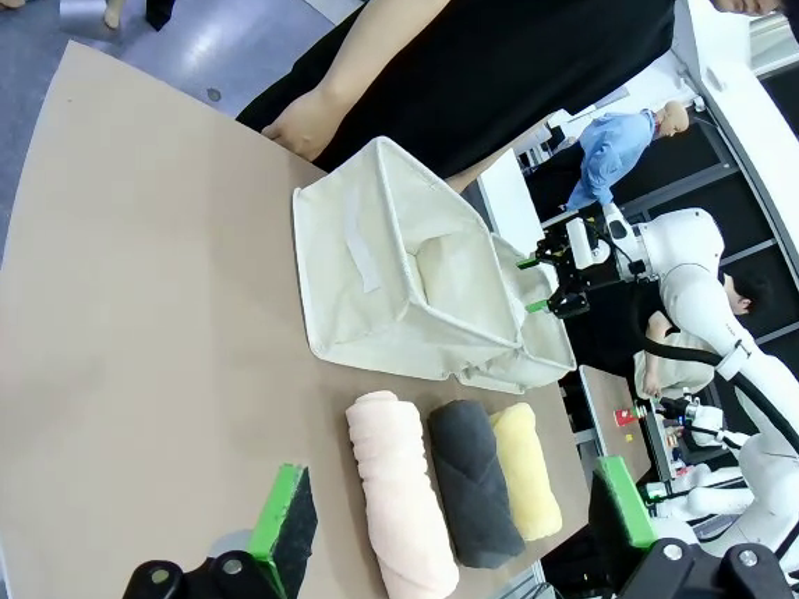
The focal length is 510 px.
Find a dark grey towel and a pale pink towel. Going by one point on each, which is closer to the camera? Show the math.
Dark grey towel: pixel (473, 479), depth ≈ 58.3 cm
Pale pink towel: pixel (400, 500), depth ≈ 45.6 cm
Depths: 45.6 < 58.3
Answer: pale pink towel
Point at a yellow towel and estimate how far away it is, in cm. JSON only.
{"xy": [526, 467], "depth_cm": 73.4}
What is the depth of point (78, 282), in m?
0.30
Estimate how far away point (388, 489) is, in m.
0.46
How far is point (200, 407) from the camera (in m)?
0.36
